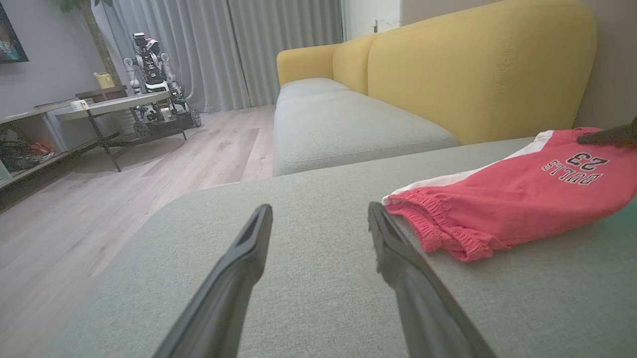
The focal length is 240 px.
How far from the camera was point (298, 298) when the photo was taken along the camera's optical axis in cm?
23.8

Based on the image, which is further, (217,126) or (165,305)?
(217,126)

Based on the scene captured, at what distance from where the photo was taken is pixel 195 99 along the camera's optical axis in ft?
11.82

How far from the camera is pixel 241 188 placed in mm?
474

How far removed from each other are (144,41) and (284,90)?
151.4 cm

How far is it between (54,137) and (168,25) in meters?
2.25

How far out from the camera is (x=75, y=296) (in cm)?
76.4

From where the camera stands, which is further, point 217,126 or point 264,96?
point 264,96

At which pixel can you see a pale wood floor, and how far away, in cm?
(100, 199), 139.1 cm

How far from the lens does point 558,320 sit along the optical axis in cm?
19.4

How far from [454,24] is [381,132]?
1.429 feet

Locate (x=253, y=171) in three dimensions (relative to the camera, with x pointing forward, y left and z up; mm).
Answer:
(1507, 405, 116)

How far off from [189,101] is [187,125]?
120.1 centimetres

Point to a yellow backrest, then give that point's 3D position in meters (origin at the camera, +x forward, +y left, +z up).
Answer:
[473, 64], at (0.665, -0.432, 0.353)

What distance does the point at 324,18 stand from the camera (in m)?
3.29

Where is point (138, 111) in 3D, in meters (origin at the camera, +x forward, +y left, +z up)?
(2.487, 1.892, 0.828)

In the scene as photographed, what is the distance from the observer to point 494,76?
61.4 centimetres

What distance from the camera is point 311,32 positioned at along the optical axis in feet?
11.01

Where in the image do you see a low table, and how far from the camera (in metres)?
(114, 104), 1.666 metres

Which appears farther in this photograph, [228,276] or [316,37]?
[316,37]
